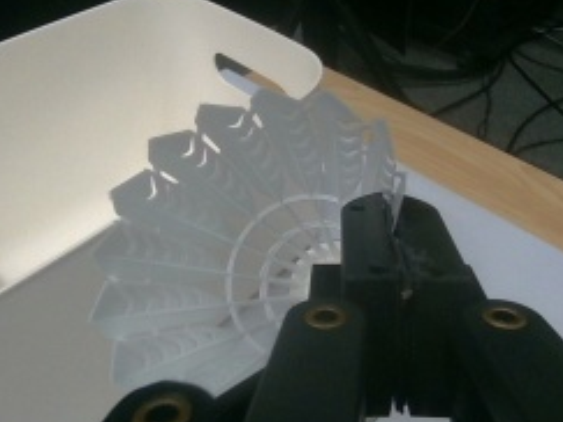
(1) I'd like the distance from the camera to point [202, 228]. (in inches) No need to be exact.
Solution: Approximately 6 inches
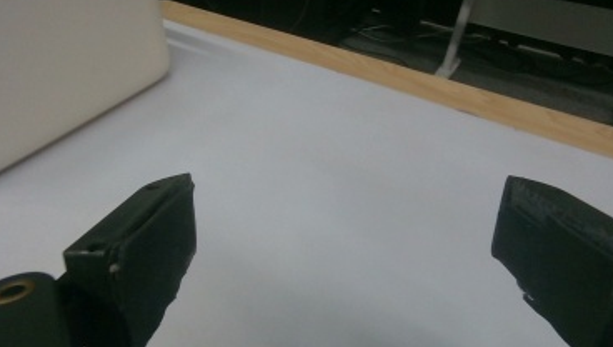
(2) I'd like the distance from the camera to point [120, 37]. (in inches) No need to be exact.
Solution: Approximately 13 inches
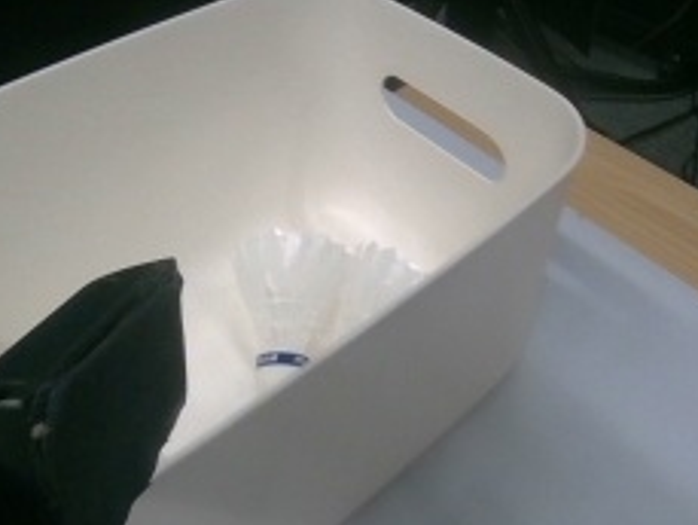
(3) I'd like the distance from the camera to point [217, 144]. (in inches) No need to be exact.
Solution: Approximately 14 inches
